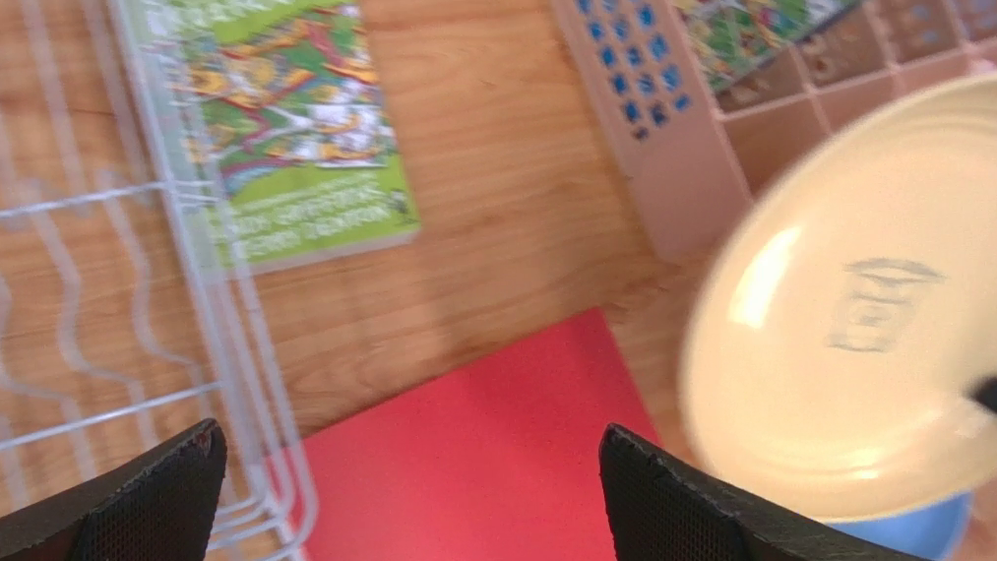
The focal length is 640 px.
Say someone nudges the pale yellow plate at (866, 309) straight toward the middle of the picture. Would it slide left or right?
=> left
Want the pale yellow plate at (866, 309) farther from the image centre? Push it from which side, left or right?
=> left
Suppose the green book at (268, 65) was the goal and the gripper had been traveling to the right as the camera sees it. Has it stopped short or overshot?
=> overshot
